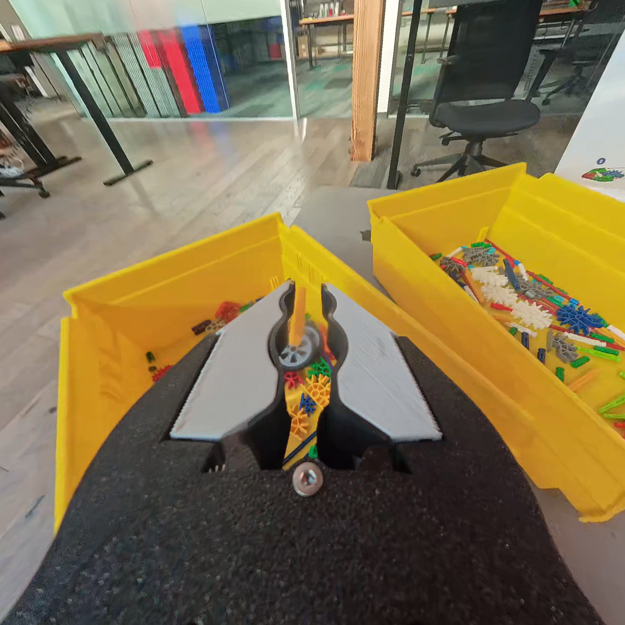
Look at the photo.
The spot at pixel (101,20) is at a depth of 10.7 ft.
Between the spot at pixel (561,35) and the spot at pixel (108,73), the object deeper in the scene is the spot at pixel (108,73).
Ranking the spot at pixel (592,284) and the spot at pixel (538,489) by depth, the farther comes out as the spot at pixel (592,284).
Of the spot at pixel (436,297) and the spot at pixel (239,154), the one sitting further away is the spot at pixel (239,154).
